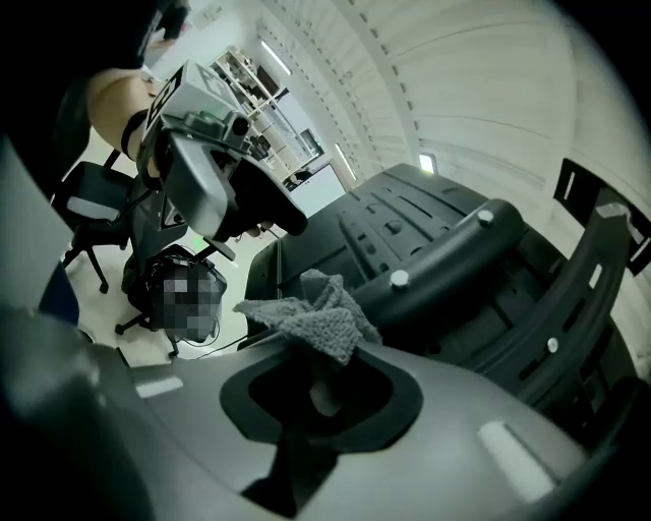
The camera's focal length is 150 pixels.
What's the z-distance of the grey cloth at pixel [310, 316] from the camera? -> 0.079 meters
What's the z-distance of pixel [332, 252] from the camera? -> 0.379 meters
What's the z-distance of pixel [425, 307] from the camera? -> 0.100 meters
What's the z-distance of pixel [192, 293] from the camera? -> 0.614 meters
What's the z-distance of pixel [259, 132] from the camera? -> 3.285 meters
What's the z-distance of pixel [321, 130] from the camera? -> 3.500 meters
